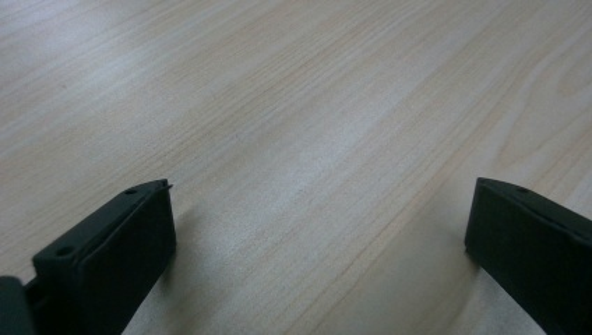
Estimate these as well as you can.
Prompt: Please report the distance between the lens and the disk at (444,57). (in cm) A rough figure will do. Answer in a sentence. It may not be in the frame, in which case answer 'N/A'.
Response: N/A

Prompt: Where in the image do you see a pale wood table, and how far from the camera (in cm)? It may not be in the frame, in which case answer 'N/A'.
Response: (293,126), 12 centimetres

